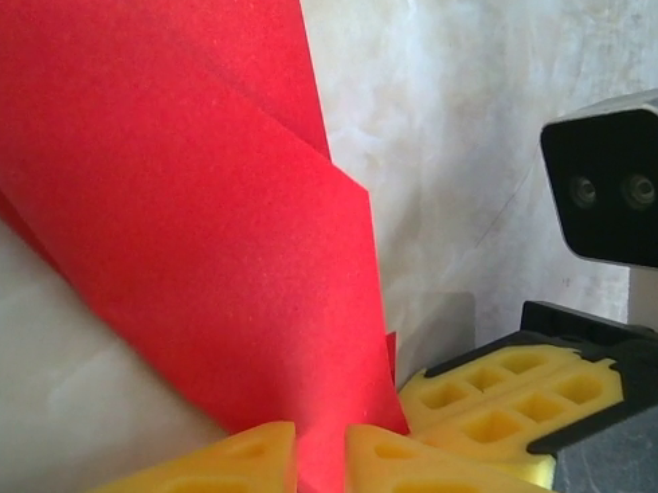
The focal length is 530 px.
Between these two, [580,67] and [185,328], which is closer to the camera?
[185,328]

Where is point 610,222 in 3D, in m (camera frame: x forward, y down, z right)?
(0.128, -0.006, 0.068)

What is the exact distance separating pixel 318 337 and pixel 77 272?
0.044m

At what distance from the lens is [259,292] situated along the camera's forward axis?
0.297 feet

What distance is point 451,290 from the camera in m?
0.161

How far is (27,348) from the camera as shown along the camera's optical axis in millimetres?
69

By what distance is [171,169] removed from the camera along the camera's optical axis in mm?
79

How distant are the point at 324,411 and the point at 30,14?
0.263ft

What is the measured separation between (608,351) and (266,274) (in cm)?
8.2

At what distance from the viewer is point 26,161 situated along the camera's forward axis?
0.220ft

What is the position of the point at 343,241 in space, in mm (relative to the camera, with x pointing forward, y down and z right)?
(101, -1, 3)

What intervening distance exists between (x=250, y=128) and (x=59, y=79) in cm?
3.0

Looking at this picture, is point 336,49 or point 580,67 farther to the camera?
point 580,67

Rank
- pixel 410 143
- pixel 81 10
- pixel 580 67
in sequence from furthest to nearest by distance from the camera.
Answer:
1. pixel 580 67
2. pixel 410 143
3. pixel 81 10

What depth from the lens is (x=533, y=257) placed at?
0.214 metres

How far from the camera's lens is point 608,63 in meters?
0.285

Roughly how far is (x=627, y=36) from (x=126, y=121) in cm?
33.5

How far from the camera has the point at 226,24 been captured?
9.0 centimetres

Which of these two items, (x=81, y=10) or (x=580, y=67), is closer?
(x=81, y=10)

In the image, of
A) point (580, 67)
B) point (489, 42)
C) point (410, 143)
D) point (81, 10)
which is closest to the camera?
point (81, 10)

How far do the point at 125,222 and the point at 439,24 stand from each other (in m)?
0.109

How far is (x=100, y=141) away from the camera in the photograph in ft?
0.238

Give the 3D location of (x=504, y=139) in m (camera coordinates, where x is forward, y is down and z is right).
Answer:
(0.185, -0.037, 0.061)
